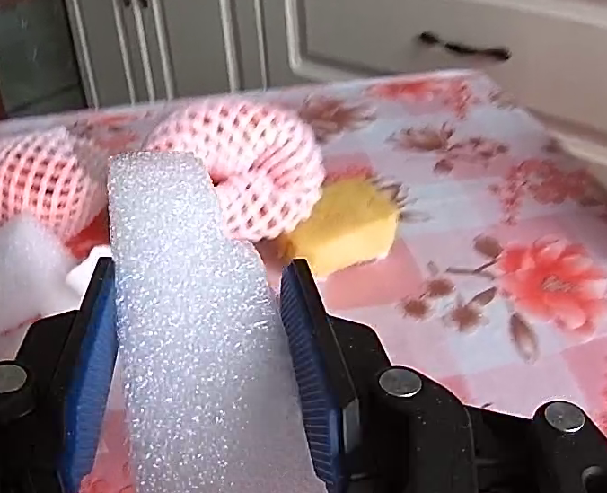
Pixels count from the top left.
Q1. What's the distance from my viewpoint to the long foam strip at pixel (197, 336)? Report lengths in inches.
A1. About 4.6 in.

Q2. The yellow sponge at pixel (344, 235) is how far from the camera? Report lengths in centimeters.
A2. Approximately 30.7 cm.

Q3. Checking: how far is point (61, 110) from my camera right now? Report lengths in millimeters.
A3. Its depth is about 1650 mm.

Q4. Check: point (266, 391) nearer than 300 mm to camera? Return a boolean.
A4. True

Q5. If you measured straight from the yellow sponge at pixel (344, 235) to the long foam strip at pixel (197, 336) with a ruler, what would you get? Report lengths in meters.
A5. Roughly 0.197 m in a straight line.

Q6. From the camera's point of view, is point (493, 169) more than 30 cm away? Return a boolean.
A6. True

